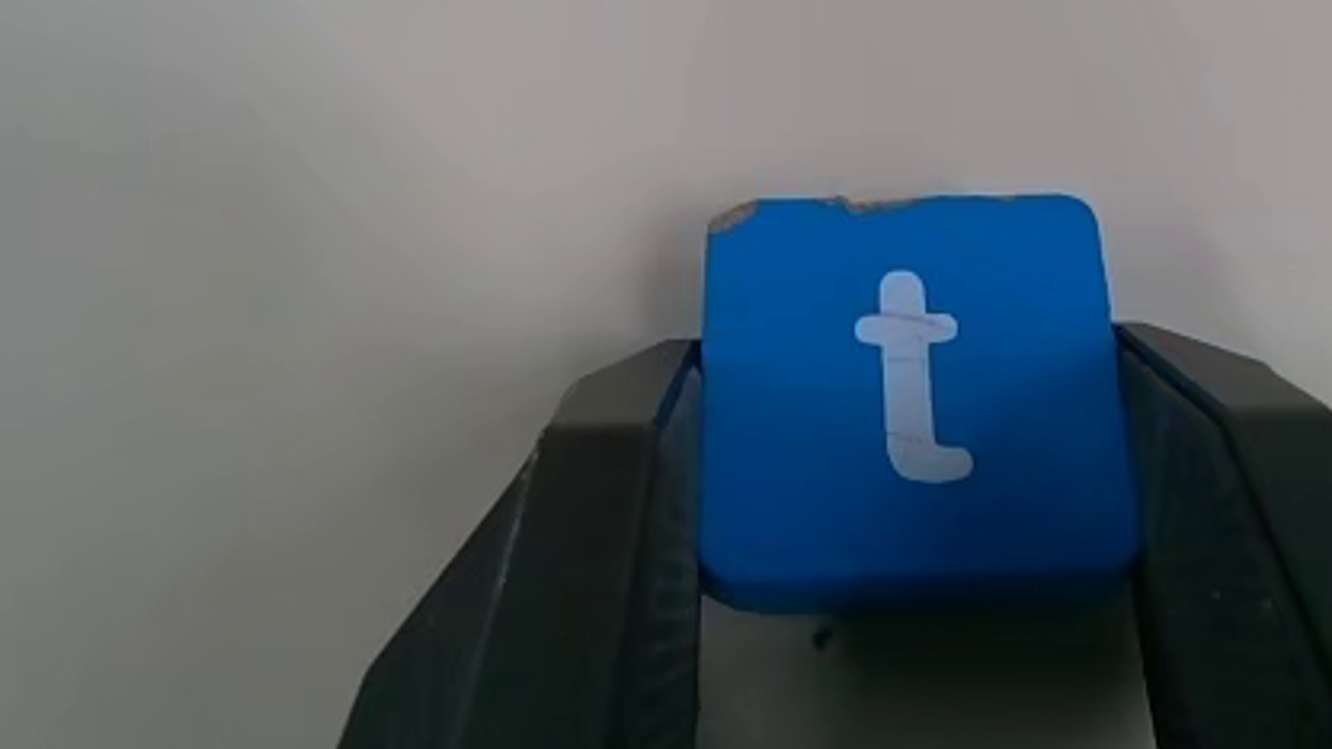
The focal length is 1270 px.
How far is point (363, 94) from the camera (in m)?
0.12
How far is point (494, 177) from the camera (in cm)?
11.7
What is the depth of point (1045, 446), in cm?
9.2
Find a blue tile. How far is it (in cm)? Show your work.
Location: (914, 411)
Edges: (912, 202), (921, 602)
Apparent span = √((921 - 912)² + (602 - 202)²) = 400 px
Actual span ≈ 3.1 cm
Distance = focal length × actual span / apparent span = 1270 × 3.1 / 400 = 9.8 cm
